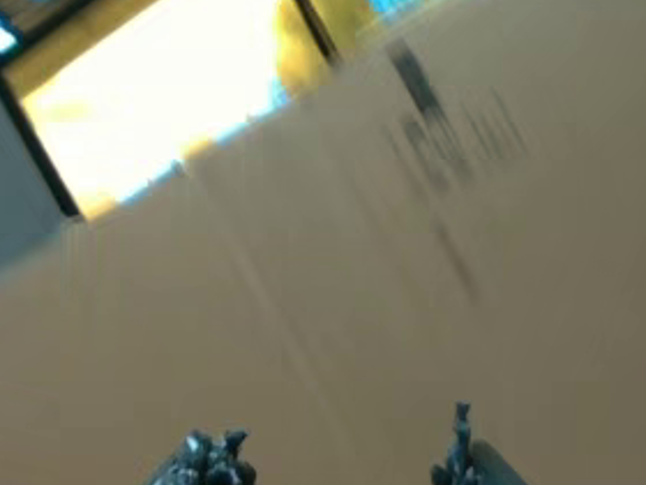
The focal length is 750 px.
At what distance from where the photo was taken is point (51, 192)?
9.385ft

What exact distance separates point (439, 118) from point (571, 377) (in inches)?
10.07

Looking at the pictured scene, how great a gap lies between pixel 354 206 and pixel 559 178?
7.29 inches

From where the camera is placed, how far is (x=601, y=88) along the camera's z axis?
0.602 metres

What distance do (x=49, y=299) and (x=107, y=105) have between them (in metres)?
2.100

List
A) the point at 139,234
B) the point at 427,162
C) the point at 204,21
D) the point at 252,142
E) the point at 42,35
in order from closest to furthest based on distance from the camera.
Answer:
the point at 427,162 < the point at 252,142 < the point at 139,234 < the point at 204,21 < the point at 42,35

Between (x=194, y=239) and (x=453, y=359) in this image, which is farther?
(x=194, y=239)

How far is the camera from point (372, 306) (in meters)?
0.709

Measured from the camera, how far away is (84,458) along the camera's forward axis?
865 mm

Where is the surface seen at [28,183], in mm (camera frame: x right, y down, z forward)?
(-1100, -223, 2834)

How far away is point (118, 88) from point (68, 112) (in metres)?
0.239

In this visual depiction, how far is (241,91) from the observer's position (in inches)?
103.51

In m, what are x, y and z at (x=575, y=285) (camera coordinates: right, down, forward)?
(0.219, 0.036, 0.643)

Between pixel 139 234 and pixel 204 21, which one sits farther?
pixel 204 21

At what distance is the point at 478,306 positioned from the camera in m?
0.675

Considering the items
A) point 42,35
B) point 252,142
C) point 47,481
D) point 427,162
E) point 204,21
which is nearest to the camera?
point 427,162

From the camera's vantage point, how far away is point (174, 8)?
2.623 metres

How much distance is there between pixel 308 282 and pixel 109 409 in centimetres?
28.5

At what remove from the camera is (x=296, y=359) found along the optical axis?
2.454 ft

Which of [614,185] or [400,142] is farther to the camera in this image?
[400,142]

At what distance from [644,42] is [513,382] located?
1.029ft

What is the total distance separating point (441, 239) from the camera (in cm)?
67.3

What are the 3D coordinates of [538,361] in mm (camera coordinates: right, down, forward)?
(193, 105, 668)
